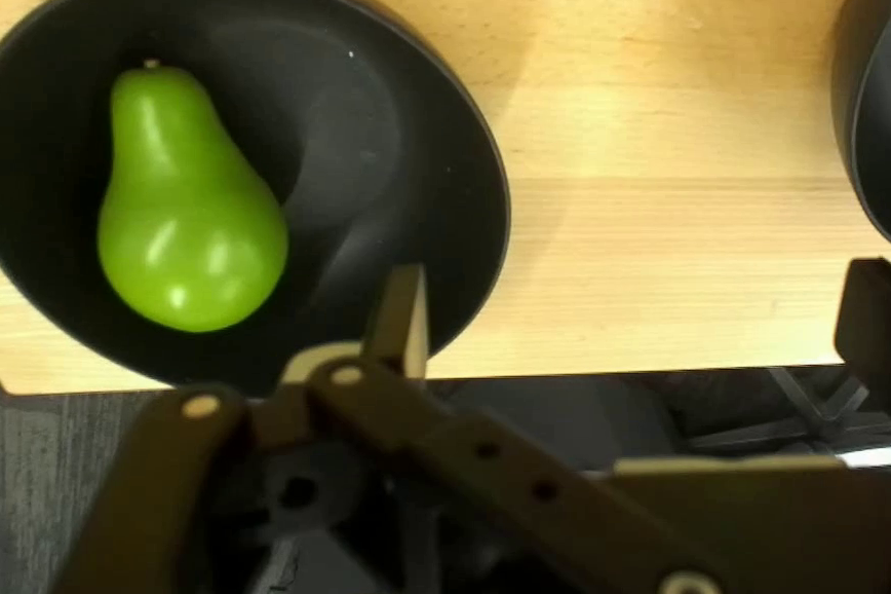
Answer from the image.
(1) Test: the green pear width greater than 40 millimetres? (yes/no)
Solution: Yes
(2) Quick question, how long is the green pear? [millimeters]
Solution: 85 millimetres
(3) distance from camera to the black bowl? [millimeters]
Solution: 288 millimetres
